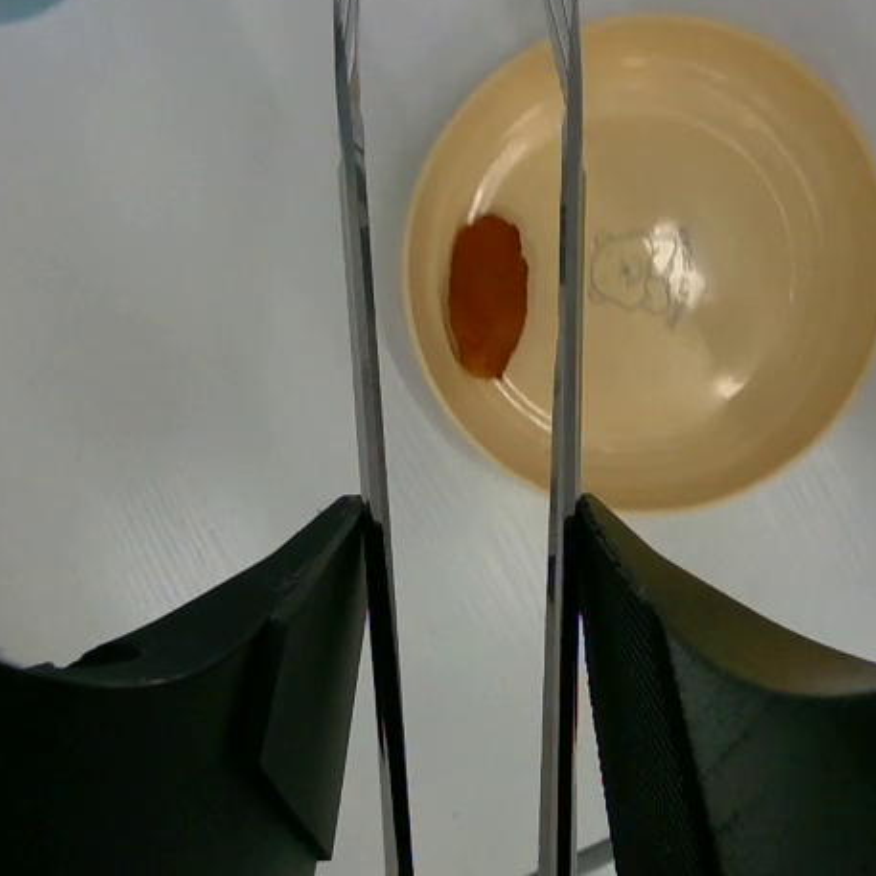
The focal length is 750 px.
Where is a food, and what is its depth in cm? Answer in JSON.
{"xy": [487, 280], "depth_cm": 30.7}
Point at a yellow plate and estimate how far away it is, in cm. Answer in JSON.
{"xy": [740, 223], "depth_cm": 31.9}
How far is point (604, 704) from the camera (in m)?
0.115
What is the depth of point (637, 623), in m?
0.091
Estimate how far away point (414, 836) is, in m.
0.353
